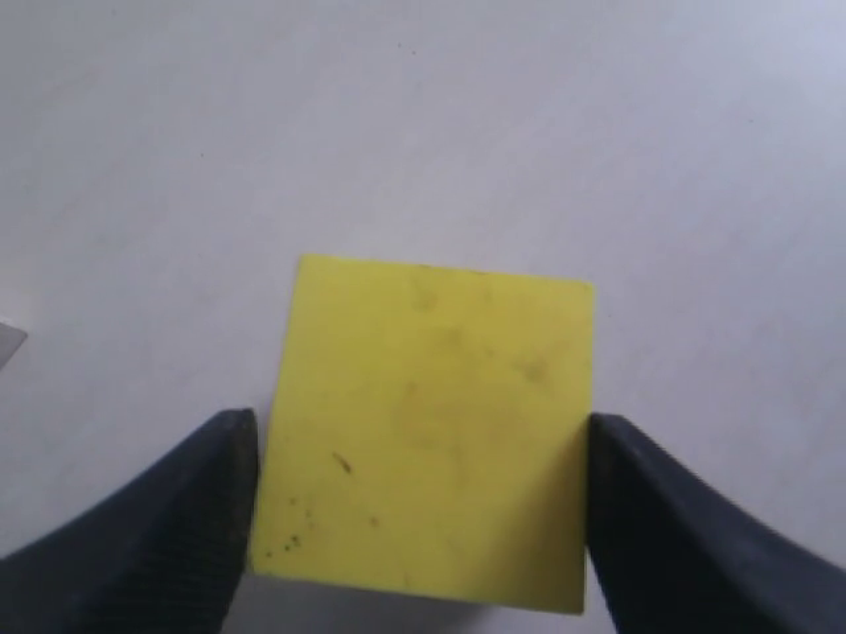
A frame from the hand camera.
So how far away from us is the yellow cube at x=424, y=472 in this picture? 114 millimeters
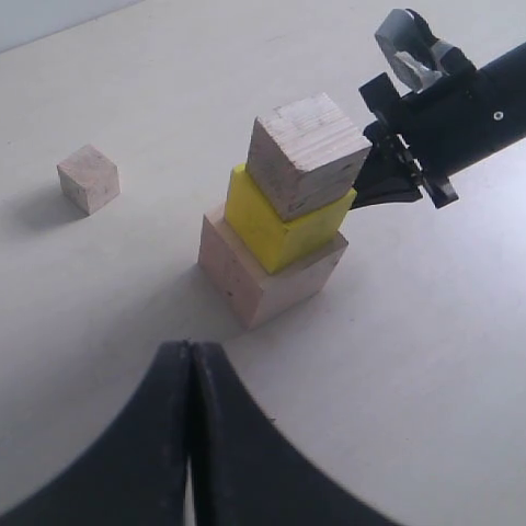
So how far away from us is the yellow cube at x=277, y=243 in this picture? 359 millimeters
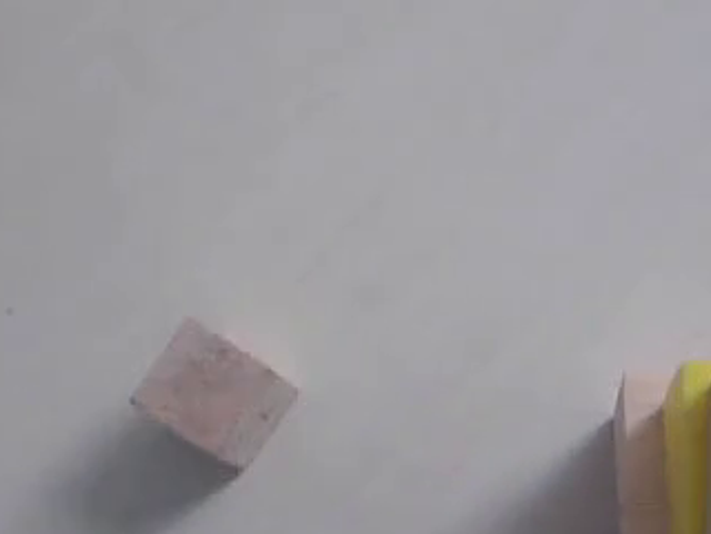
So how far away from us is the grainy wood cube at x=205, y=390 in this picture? 389 millimeters
